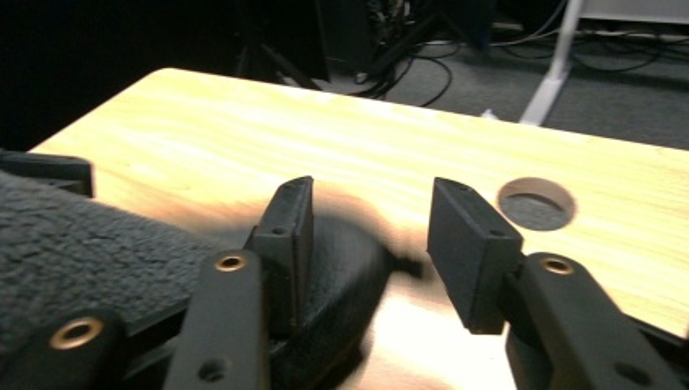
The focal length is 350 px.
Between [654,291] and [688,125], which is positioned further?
[688,125]

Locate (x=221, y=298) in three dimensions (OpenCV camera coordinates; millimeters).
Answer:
(-20, 17, 57)

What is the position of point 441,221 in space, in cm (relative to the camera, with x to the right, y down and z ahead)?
(2.6, 0.7, 9.5)

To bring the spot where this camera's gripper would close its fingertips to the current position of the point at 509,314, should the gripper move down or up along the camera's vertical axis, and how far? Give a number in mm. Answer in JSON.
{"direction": "down", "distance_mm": 18}

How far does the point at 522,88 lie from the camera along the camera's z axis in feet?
4.520

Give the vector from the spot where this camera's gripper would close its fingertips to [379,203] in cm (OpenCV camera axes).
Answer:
(1.8, 0.1, 15.8)

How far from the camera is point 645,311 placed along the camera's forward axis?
184 millimetres

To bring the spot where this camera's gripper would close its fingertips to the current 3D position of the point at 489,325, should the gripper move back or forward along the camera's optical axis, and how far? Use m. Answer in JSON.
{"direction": "back", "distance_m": 0.033}

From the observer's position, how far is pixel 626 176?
24.5 centimetres

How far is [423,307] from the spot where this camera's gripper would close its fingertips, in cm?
12.0

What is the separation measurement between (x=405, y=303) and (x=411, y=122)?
0.595 ft

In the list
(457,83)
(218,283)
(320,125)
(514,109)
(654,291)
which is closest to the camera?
(218,283)

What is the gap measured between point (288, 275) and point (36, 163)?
0.629ft

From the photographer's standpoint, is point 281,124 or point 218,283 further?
point 281,124

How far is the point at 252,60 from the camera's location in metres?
1.376

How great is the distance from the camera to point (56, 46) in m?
0.968

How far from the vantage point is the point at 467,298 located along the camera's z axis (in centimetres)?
8.0

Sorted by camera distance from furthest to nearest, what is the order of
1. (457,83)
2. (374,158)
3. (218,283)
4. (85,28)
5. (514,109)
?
(457,83) → (514,109) → (85,28) → (374,158) → (218,283)

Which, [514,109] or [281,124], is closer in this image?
[281,124]

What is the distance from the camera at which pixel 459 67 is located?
1574 mm

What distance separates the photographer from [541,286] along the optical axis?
0.062 meters

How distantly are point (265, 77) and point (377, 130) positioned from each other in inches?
48.15

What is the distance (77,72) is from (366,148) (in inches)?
43.96

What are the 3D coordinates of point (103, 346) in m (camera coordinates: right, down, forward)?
(-0.035, 0.022, 0.051)

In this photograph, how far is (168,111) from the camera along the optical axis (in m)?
0.440

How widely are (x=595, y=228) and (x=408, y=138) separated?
15.6cm

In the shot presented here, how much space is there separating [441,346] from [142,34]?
1.306 m
